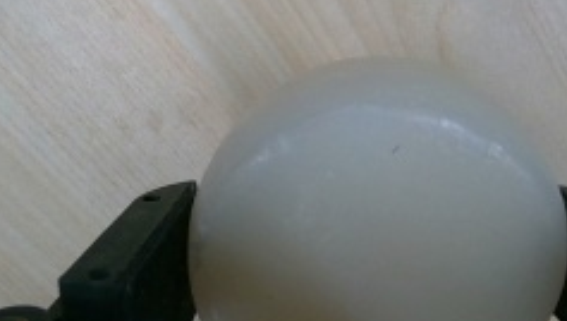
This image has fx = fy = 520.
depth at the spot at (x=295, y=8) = 0.138 meters
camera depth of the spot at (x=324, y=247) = 0.077 meters
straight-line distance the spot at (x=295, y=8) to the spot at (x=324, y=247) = 0.081 meters
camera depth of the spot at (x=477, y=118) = 0.074 meters
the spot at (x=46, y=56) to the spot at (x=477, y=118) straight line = 0.115 meters
